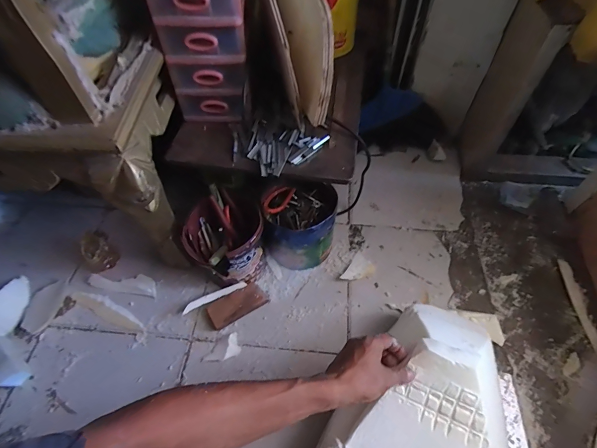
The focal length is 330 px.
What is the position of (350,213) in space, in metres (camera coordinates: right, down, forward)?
(0.125, -0.026, 0.794)

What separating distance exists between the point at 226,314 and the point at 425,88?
0.715m

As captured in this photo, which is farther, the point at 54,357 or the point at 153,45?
the point at 54,357

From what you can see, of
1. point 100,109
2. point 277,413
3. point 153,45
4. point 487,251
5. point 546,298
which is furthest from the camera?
point 487,251

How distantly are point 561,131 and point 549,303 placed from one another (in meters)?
0.441

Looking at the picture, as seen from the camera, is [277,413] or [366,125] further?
[366,125]

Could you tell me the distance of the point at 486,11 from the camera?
2.279ft

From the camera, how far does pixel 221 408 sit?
0.352 metres

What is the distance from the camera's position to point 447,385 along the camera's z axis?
1.486 feet

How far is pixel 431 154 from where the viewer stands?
2.893 feet

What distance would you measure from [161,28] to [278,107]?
0.730 feet

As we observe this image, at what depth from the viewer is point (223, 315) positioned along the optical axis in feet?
2.086

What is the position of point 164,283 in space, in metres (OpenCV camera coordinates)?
(-0.283, 0.125, 0.697)

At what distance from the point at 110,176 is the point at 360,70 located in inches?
21.64

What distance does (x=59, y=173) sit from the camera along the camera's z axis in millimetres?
453

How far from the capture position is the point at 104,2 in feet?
1.560

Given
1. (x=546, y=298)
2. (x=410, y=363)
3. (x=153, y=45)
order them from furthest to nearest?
(x=546, y=298) → (x=153, y=45) → (x=410, y=363)

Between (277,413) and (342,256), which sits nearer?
(277,413)

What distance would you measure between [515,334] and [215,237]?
2.032 ft

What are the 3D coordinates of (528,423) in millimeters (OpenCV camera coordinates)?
(382, 333, 550)

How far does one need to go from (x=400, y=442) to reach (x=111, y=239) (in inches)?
28.08

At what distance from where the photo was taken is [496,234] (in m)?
0.776

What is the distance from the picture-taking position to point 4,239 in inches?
30.14
